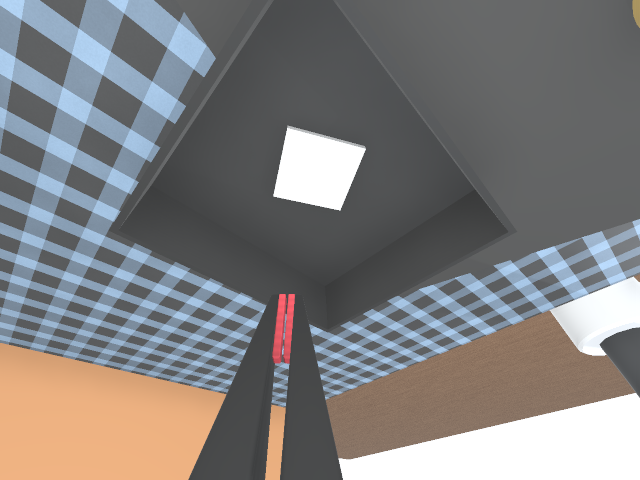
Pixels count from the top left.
**Question:** how far is it the tile at [316, 168] to the tray at [240, 155]
**Answer:** Approx. 0.045 m.

**Question:** Quick one: depth of the tray at [240, 155]?
**Answer:** Approx. 0.162 m.

**Question:** Which is nearest the camera out of the tile at [316, 168] and the surface at [26, 310]?
**Answer:** The tile at [316, 168].

**Question:** dist the surface at [435, 359] to the surface at [506, 244]?
**Answer:** Approx. 2.297 m.

